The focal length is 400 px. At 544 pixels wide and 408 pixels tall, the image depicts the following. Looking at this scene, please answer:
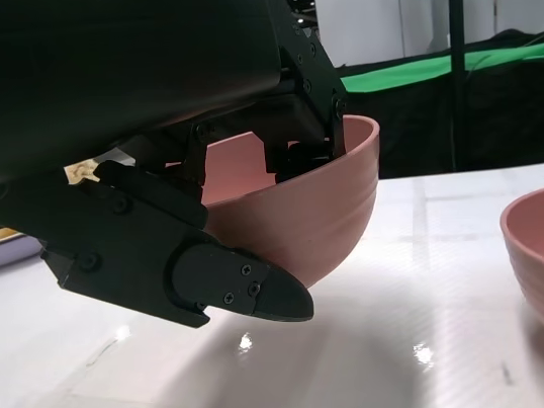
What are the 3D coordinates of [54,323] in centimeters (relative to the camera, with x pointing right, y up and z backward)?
(-15.1, -8.3, -28.5)

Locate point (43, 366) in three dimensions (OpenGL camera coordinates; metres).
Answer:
(-0.131, -0.094, -0.237)

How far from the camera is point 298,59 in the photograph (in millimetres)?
107

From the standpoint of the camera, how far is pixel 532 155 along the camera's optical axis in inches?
27.58

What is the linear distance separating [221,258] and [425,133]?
0.71 m

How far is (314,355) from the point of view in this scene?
0.20m

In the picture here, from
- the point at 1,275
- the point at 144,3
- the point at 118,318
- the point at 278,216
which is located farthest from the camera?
the point at 1,275

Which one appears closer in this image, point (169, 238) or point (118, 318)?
point (169, 238)

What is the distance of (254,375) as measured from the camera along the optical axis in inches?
7.67

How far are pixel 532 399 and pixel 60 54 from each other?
0.607ft

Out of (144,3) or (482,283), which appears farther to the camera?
(482,283)

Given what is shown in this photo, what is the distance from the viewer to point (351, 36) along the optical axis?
6.452 ft

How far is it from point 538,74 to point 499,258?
1.921 ft

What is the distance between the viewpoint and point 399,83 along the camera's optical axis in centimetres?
73.9

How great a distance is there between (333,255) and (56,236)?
9.1 centimetres

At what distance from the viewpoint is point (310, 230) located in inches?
5.06

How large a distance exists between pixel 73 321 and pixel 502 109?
2.403ft

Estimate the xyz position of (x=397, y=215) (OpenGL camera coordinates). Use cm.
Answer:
(11.4, -1.0, -35.7)

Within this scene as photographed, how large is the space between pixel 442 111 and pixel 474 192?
0.40 meters

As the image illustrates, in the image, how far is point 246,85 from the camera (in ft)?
0.26

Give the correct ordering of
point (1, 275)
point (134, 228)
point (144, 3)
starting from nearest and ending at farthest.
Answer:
point (144, 3), point (134, 228), point (1, 275)

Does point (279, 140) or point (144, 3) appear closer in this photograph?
point (144, 3)

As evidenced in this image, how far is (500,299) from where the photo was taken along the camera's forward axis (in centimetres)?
21.2
